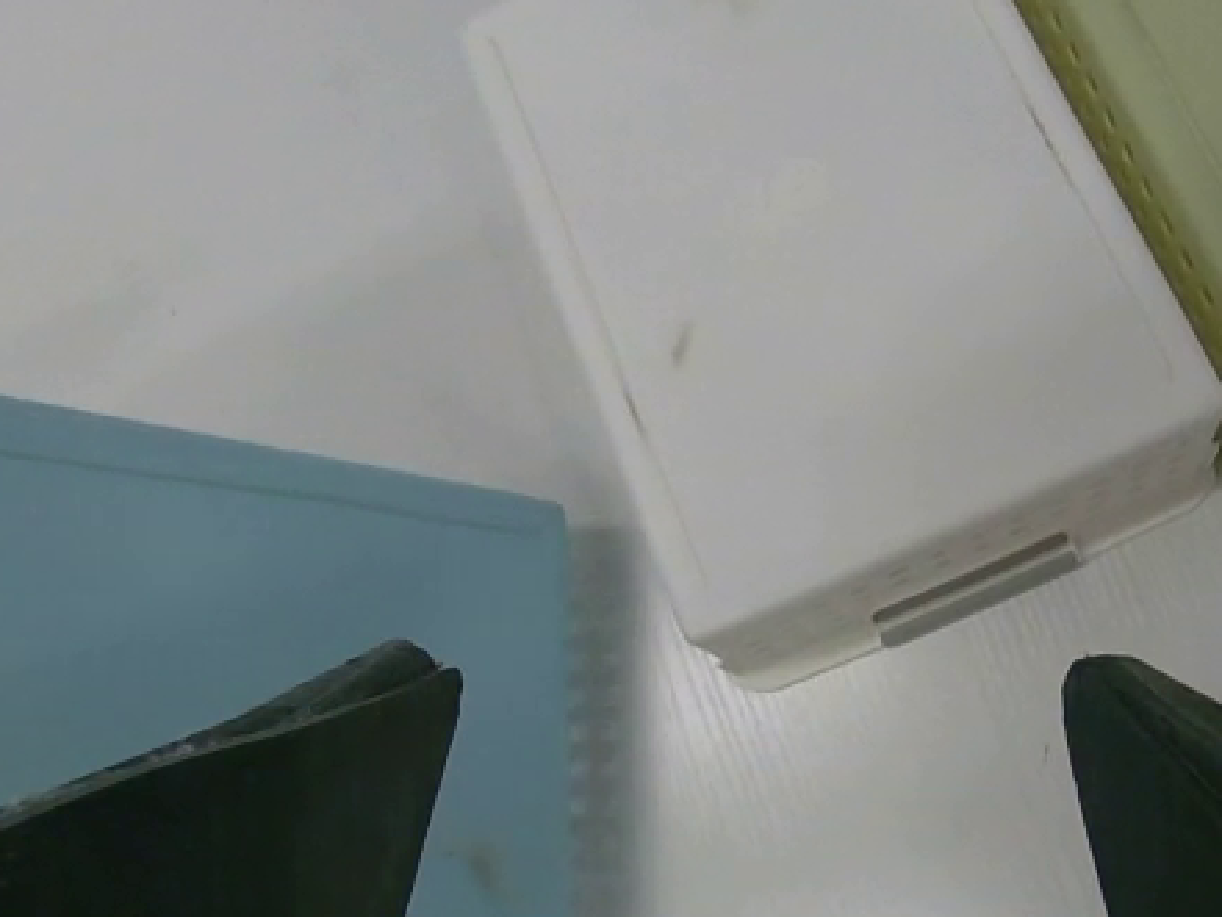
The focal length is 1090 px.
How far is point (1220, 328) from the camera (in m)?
0.363
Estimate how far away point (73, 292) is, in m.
0.542
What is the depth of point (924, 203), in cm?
37.1
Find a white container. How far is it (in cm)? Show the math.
Location: (899, 369)
Edges: (589, 371), (1085, 137)
Apparent size = sqrt((1085 - 589)^2 + (371 - 137)^2) = 548 px
Actual size: about 18.7 cm
Depth = focal length * actual size / apparent size = 1090 * 18.7 / 548 = 37.2 cm
